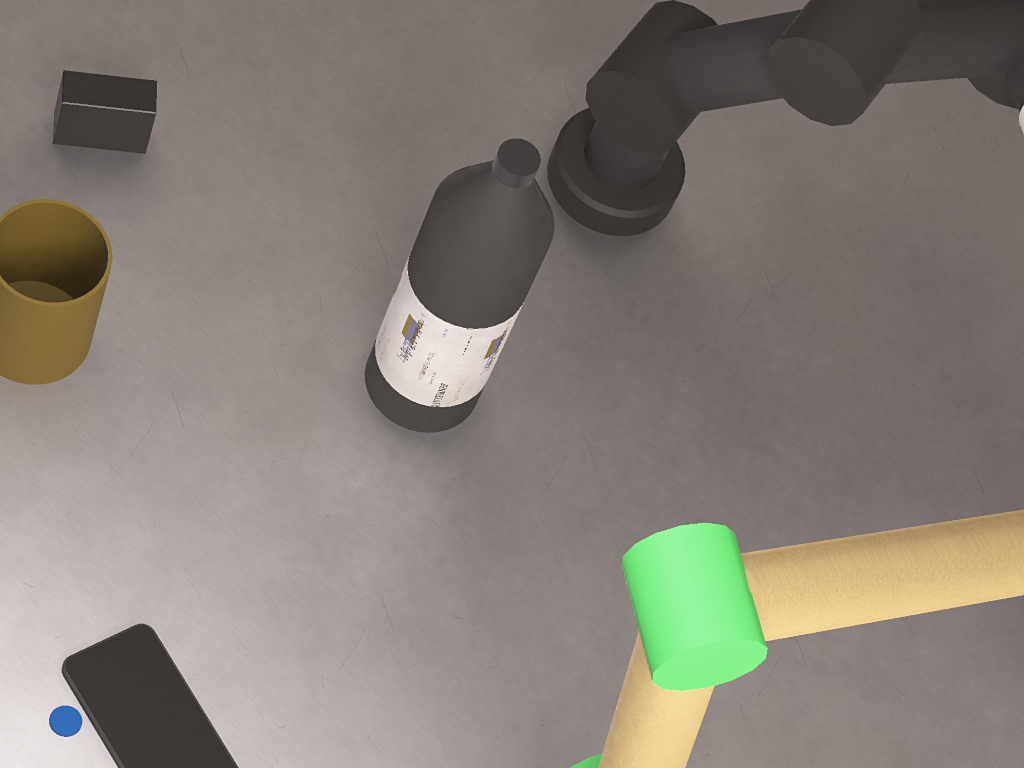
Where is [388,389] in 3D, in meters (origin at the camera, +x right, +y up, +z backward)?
(-0.091, -0.004, -2.588)

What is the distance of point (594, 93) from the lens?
8.619 ft

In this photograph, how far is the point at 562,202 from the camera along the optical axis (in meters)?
2.73

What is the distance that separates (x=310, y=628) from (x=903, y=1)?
611mm

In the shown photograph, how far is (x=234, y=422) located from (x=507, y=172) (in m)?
0.34

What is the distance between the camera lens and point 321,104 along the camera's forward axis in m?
2.74

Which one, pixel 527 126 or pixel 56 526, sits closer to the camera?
pixel 56 526

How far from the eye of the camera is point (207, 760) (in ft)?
8.00

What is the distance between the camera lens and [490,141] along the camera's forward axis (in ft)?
9.05

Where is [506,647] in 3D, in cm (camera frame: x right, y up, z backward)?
(-0.4, -19.0, -254.4)

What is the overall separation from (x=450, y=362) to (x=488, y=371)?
5.2 centimetres

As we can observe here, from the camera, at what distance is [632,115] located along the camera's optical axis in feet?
8.60

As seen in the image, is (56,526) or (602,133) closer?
(56,526)

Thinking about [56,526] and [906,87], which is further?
[906,87]

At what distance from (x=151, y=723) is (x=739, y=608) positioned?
61.4 cm

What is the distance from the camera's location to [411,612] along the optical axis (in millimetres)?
2540

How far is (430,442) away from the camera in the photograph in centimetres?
261.3
